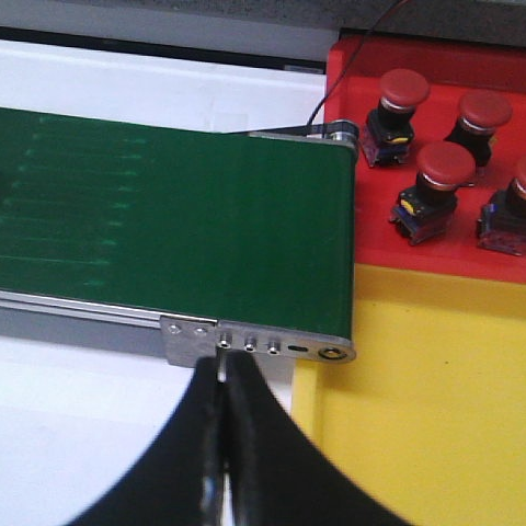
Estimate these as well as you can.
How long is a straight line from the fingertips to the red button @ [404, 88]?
35.3 cm
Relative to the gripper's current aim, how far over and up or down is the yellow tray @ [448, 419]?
right by 14.0 cm / down by 14.9 cm
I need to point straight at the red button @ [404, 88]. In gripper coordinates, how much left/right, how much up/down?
right by 13.2 cm / up by 4.2 cm
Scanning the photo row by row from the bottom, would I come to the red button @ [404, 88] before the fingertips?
no
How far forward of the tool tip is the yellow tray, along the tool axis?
18.8 cm
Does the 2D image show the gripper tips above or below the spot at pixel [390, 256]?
below
